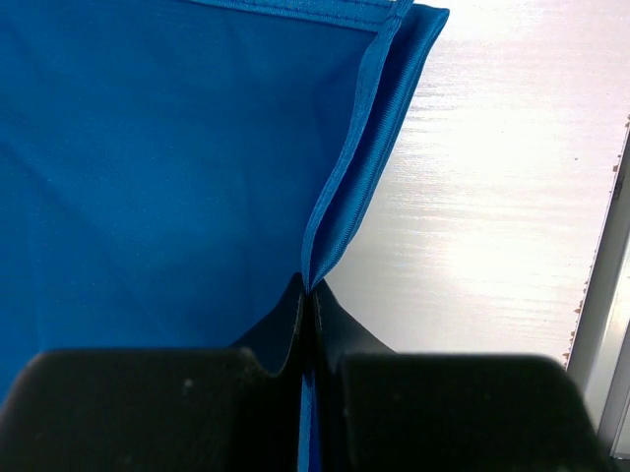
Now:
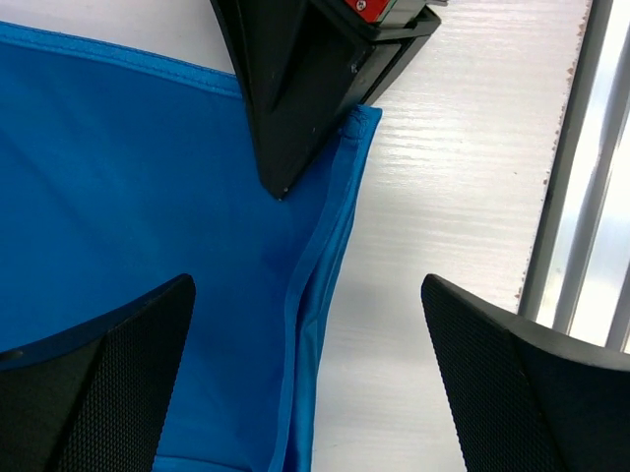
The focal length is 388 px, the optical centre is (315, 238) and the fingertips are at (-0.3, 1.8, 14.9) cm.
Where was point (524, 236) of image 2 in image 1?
[587, 237]
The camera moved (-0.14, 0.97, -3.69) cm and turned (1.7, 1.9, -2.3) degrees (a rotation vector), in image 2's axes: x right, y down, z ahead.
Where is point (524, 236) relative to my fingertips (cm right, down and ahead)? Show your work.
Match in image 1: (587, 237)
Lens distortion: small
With the camera's turn undone = (587, 237) rotated by (-1.7, -1.9, 2.3) degrees = (568, 259)
Disparity in x = 568 − 524 = 44 px
Pixels from centre = 568 − 315 = 253 px
Depth = (focal length × move right − pixels from centre × move ahead) / disparity = (388 × (-0.14) − 253 × (-3.69)) / 44 = (-54.32 − (-933.57)) / 44 = 879.25 / 44 = 20.0 cm
Right of the camera = (x − centre x) × depth / focal length = (524 − 315) × 20.0 / 388 = 10.8 cm
Down from the camera = (y − centre y) × depth / focal length = (236 − 238) × 20.0 / 388 = -0.1 cm
Offset = (right, down, depth) − fingertips = (10.8, -0.1, 20.0) − (-0.3, 1.8, 14.9) = (11.1, -1.9, 5.1) cm
Between the fingers? no
